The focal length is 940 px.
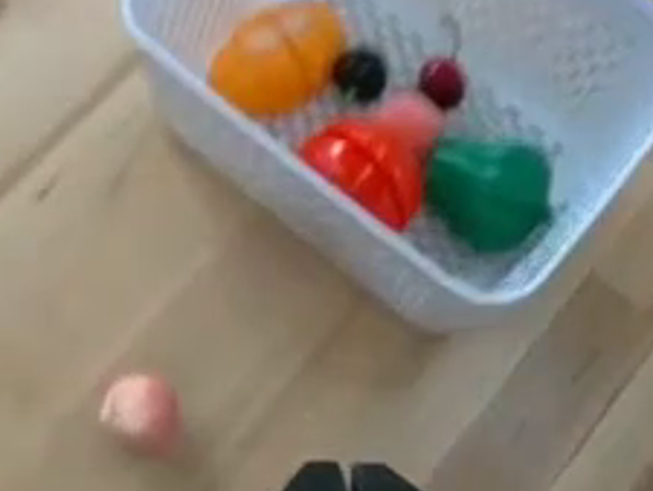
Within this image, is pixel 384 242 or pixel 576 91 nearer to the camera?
pixel 384 242

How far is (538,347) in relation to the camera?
42.2 centimetres

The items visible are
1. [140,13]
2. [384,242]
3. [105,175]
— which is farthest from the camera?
[105,175]

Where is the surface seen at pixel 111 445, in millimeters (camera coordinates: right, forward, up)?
(-91, 385, -84)

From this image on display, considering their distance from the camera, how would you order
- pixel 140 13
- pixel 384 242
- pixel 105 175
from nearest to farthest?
pixel 384 242
pixel 140 13
pixel 105 175

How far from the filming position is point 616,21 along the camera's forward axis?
400 mm

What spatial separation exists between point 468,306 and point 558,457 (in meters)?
0.101

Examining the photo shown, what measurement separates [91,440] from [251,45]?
7.21 inches

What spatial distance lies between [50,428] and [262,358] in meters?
0.095

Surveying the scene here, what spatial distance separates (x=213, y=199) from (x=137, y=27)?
0.314 ft

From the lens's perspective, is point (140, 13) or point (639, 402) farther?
point (639, 402)

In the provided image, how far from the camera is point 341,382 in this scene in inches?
15.98

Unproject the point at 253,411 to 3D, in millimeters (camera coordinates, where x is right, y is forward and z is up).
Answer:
(-31, 397, -71)

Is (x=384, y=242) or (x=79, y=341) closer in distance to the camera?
(x=384, y=242)

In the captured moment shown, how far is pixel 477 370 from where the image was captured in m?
0.415

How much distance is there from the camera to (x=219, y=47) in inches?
16.96

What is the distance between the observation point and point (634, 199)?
0.453 m

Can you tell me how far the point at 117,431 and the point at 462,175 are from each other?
0.178m

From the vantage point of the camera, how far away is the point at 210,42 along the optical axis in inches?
17.01

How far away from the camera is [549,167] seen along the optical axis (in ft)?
1.473

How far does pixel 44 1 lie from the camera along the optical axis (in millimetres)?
454

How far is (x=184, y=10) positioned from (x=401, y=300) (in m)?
0.150

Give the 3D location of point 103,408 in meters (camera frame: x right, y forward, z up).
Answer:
(-0.095, 0.390, -0.069)
